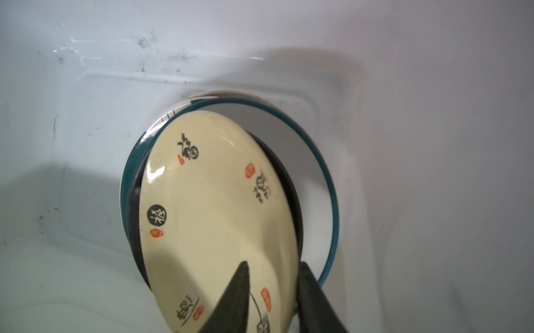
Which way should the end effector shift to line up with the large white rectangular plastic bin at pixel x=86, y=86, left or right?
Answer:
left
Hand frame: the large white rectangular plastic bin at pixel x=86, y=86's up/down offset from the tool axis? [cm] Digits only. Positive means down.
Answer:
-6.6
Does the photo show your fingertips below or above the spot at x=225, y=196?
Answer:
below
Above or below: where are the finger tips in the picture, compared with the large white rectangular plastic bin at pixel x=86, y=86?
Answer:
below
